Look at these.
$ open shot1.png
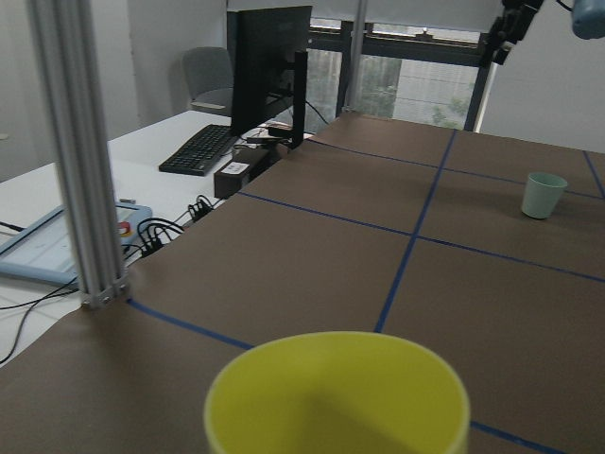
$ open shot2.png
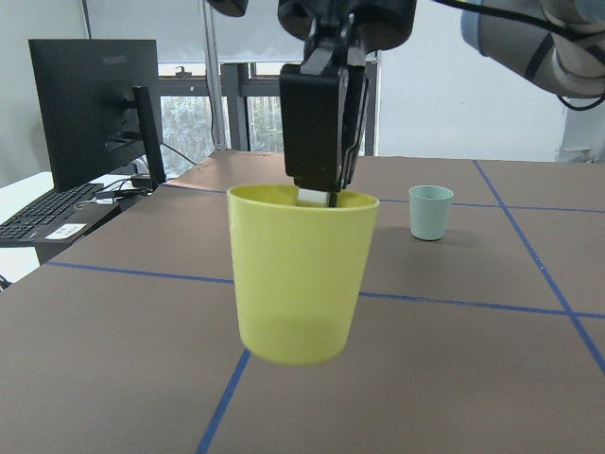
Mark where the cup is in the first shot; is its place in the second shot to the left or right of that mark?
left
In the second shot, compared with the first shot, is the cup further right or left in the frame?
left
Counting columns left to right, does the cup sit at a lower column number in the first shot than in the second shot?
no
